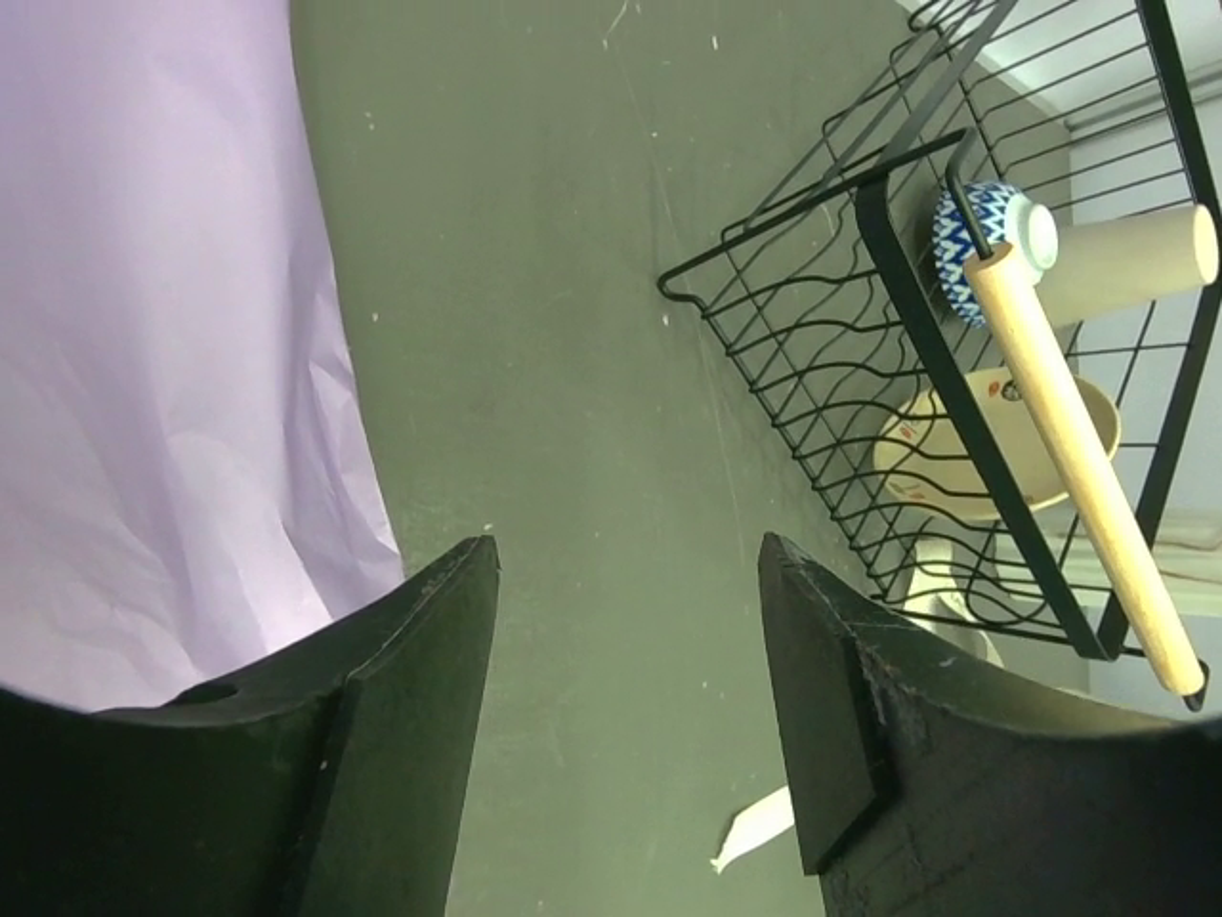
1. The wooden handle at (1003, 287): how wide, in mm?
about 19mm
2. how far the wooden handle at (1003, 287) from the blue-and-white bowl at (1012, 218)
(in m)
about 0.346m
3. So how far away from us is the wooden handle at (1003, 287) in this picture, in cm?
about 26.5cm
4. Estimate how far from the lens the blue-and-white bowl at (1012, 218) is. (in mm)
about 551mm
